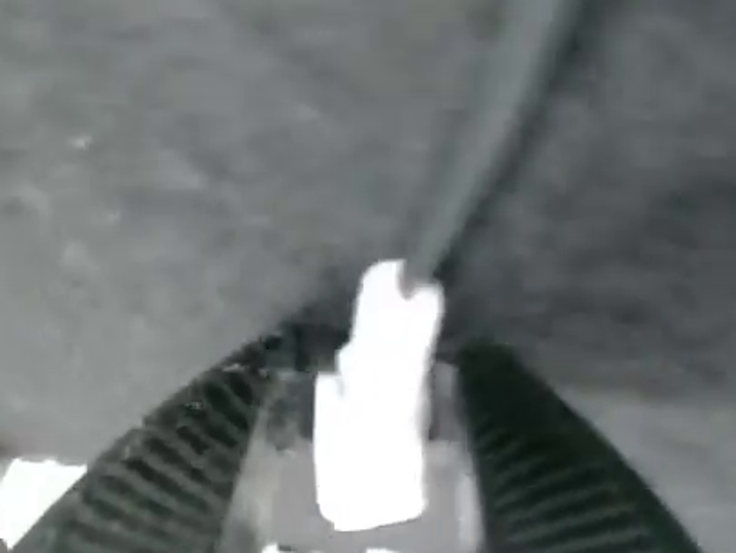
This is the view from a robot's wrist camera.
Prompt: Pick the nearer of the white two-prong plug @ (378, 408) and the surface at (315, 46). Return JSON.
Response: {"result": "surface at (315, 46)"}

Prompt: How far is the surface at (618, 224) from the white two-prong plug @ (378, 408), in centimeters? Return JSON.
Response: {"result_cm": 4.4}

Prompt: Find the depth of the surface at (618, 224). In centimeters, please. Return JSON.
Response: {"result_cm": 9.2}

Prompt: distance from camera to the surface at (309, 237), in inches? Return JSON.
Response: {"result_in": 4.3}

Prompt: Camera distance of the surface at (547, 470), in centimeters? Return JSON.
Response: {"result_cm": 10.0}

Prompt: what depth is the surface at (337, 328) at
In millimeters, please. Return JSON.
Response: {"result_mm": 124}

